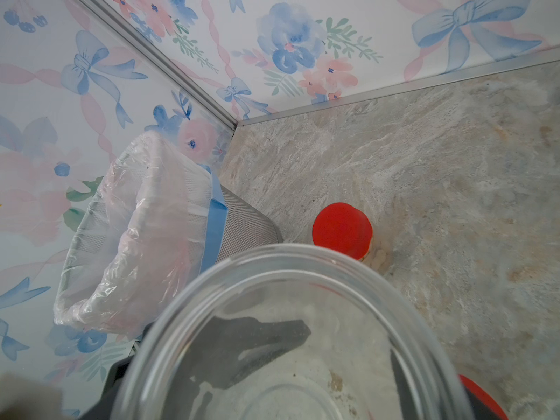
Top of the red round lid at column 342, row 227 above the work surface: 12.9 centimetres
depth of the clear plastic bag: 24.9 centimetres
